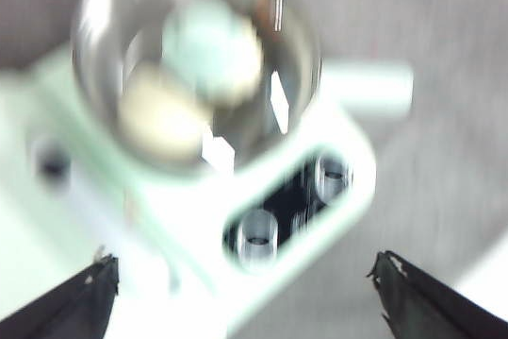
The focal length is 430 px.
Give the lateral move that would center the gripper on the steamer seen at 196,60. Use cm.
I'd say 3.0 cm to the left.
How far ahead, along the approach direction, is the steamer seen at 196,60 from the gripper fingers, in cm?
Roughly 13.7 cm.
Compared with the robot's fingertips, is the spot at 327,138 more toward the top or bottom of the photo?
The spot at 327,138 is closer to the top edge than the robot's fingertips.
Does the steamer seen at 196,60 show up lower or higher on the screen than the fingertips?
The steamer seen at 196,60 is higher in the photo.
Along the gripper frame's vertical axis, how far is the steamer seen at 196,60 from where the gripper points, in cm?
Nudge it 4.1 cm up.
